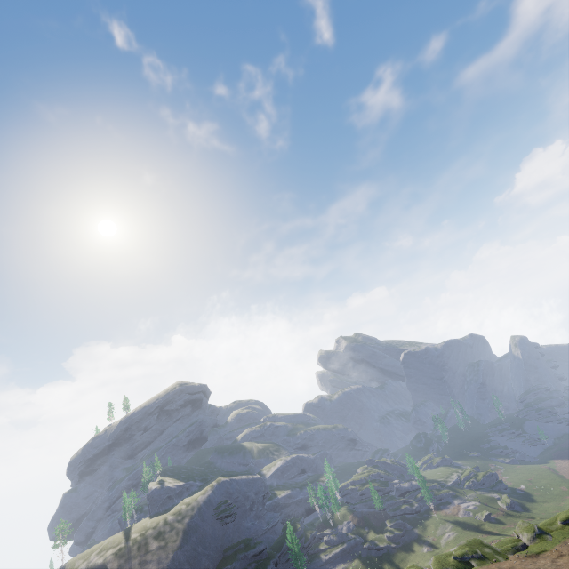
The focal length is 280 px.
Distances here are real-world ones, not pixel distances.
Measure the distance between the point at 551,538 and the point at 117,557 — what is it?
97752mm

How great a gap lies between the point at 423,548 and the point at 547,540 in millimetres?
47036

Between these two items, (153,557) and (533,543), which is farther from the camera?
(153,557)

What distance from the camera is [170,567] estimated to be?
7381cm

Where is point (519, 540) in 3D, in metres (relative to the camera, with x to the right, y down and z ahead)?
(38.49, 41.98, 46.56)

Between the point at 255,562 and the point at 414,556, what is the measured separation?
43.3 metres

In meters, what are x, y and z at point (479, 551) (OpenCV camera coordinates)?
(29.75, 40.73, 43.38)

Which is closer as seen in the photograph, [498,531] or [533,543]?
[533,543]

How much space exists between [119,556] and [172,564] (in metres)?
15.0

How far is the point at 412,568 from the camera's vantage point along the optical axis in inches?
1772

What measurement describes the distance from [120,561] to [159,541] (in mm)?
9567

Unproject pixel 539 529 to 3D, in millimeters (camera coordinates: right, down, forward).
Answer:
(41576, 39980, 46438)

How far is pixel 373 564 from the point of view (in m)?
79.2

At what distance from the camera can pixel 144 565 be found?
7400 cm

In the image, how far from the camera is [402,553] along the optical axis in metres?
79.6

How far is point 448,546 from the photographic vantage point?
2955 inches

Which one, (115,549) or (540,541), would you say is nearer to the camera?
(540,541)

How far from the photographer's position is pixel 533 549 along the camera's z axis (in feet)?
142

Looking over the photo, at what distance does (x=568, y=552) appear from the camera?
4078 centimetres

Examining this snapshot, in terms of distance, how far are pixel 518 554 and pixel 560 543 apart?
671 centimetres

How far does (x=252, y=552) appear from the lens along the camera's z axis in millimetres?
78688
